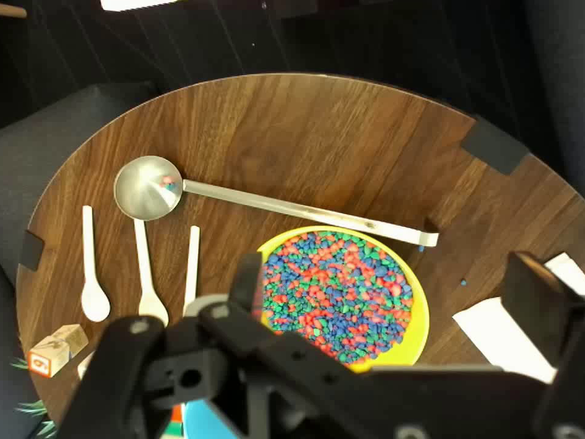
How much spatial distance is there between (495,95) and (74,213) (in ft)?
2.83

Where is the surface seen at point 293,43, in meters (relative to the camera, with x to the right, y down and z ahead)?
(0.002, -0.410, 1.043)

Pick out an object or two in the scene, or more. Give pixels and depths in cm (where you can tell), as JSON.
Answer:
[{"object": "yellow bowl", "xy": [418, 320], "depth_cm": 39.7}, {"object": "blue bowl", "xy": [205, 422]}]

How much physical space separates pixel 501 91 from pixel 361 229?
0.74 meters

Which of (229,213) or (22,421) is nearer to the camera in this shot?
(229,213)

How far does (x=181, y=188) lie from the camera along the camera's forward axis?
464 mm

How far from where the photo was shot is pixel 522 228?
0.40 m

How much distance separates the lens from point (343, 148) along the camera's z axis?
1.362 feet

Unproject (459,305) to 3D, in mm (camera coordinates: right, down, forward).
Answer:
(166, 86, 442)

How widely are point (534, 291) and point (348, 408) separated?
9.3 cm

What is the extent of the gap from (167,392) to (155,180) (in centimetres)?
37.5

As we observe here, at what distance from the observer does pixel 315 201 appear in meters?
0.44

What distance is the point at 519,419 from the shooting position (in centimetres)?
8.2

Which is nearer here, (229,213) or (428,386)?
(428,386)

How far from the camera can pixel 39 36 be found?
1217 millimetres

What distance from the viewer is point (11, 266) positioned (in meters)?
0.98

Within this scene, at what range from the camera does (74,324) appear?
23.01 inches

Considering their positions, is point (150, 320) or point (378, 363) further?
point (378, 363)
